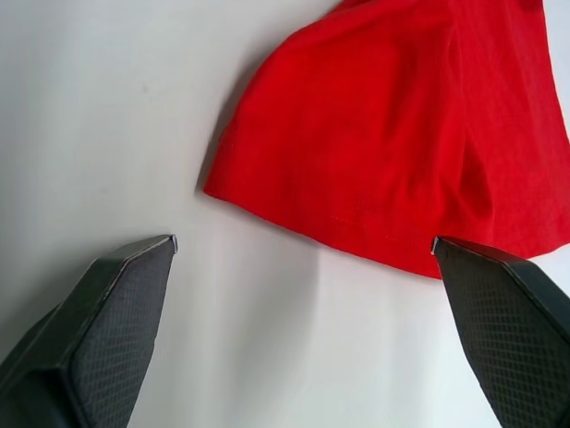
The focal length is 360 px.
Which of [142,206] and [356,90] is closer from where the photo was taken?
[142,206]

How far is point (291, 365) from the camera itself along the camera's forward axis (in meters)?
0.120

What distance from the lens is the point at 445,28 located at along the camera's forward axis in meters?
0.173

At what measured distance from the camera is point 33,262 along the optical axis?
3.21 inches

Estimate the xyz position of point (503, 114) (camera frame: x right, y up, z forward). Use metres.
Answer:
(0.135, 0.061, 0.220)

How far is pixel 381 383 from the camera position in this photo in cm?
13.9

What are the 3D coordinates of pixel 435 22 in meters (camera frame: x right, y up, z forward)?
(0.072, 0.091, 0.169)

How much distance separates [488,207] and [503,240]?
4.2 centimetres

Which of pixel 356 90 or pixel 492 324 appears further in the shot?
pixel 356 90

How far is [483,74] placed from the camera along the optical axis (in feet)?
0.694

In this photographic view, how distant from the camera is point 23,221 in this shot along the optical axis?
81 mm

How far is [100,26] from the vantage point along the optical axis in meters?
0.092

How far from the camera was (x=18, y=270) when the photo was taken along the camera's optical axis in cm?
8.0

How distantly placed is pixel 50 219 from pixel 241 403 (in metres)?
0.073

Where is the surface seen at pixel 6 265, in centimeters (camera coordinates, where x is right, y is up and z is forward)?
(-6.1, -1.1, 7.9)

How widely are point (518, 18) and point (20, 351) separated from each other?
0.317 m

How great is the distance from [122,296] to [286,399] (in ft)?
0.240

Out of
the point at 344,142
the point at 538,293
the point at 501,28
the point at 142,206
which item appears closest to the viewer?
the point at 538,293

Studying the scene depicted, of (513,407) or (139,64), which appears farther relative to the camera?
(139,64)

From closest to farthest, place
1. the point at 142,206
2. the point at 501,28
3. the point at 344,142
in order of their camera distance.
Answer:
the point at 142,206 < the point at 344,142 < the point at 501,28

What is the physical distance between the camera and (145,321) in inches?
3.13

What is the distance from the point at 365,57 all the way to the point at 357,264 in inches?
3.30

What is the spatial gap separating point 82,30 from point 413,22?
0.454 ft
